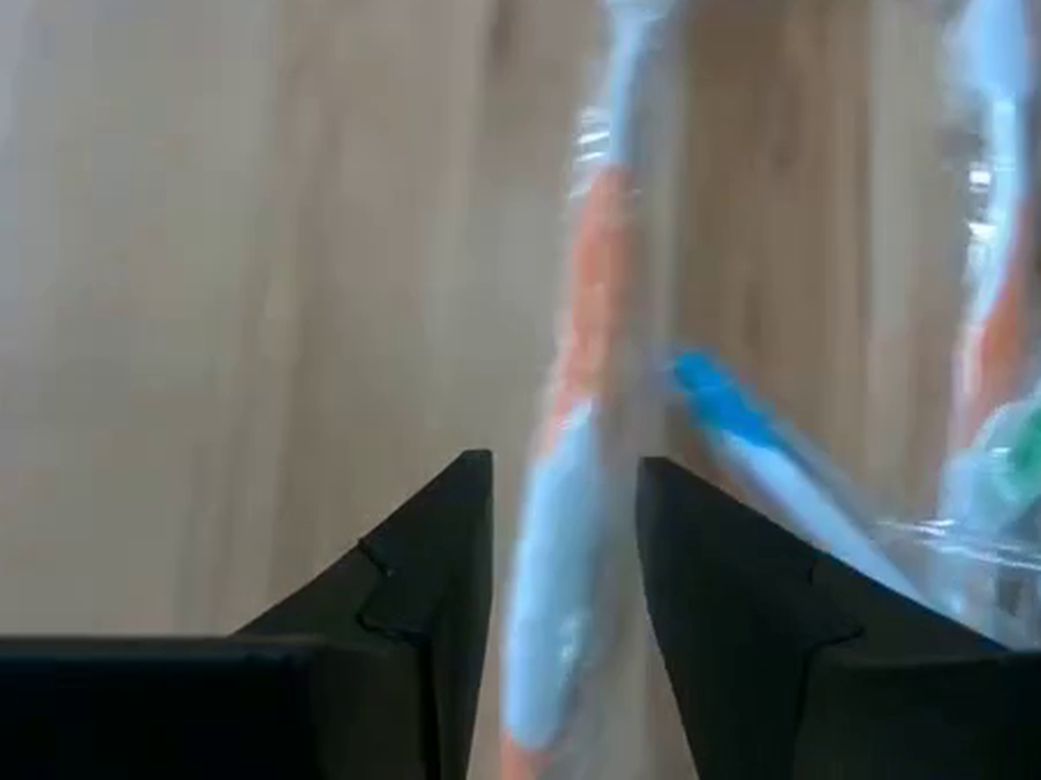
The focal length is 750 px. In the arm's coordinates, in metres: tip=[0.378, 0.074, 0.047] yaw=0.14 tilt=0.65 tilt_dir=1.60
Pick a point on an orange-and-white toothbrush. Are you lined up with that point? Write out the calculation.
Orange-and-white toothbrush: at (573, 388)
Where the gripper would land if lowered vertically: (545, 521)
Offset right in the picture ≈ 0.007 m
Offset up in the picture ≈ 0.026 m
Picture right, in the arm's axes = (cos(yaw), sin(yaw)) = (cos(0.14), sin(0.14)) = (0.990, 0.140)
Picture up, in the arm's axes = (-sin(yaw), cos(yaw)) = (-0.140, 0.990)
Move = offset right × picture right + offset up × picture up = 0.007 × (0.990, 0.140) + 0.026 × (-0.140, 0.990) = (0.003, 0.027) m
Goal = tip + move = (0.378, 0.074) + (0.003, 0.027) = (0.381, 0.101) m
Length of the move = √(0.003² + 0.027²) = 0.027 m
Lined up (within 0.02 m)? 0.027 ≥ 0.02, so no
